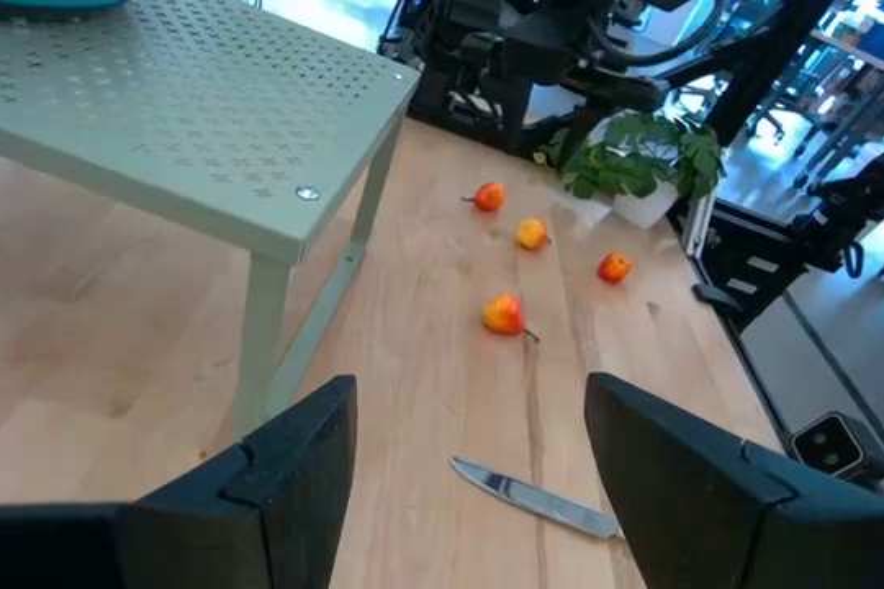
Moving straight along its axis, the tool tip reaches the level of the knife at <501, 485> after 0.161 meters.
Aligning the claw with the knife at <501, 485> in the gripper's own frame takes 0.038 meters right and 0.155 meters down.
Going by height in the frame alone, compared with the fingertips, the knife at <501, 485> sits lower.
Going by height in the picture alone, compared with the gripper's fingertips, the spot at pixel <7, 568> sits lower.
